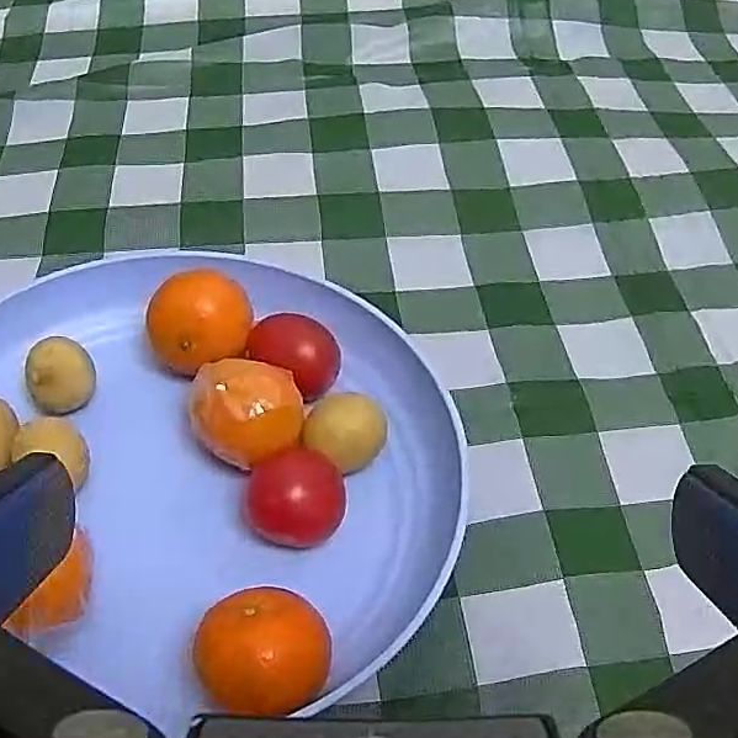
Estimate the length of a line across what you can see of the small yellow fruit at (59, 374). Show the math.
Real span ~ 2.8 cm
Edges: (47, 338), (72, 411)
Span in pixels = sqrt((72 - 47)**2 + (411 - 338)**2) = 77 px
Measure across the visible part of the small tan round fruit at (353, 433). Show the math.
Real span ~ 2.6 cm
Edges: (314, 405), (379, 452)
Span in pixels = sqrt((379 - 314)**2 + (452 - 405)**2) = 80 px
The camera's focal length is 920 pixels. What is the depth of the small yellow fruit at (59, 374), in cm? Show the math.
Depth = focal length * real span / span in pixels = 920 * 2.8 / 77 = 33.5 cm
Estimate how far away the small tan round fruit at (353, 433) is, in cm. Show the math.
Depth = focal length * real span / span in pixels = 920 * 2.6 / 80 = 29.9 cm
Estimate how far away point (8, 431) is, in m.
0.295
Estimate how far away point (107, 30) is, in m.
0.535
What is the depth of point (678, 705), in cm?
6.1
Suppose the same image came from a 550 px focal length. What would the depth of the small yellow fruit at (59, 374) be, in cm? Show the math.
Depth = focal length * real span / span in pixels = 550 * 2.8 / 77 = 20.0 cm
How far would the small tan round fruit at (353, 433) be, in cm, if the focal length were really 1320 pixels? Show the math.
Depth = focal length * real span / span in pixels = 1320 * 2.6 / 80 = 42.9 cm
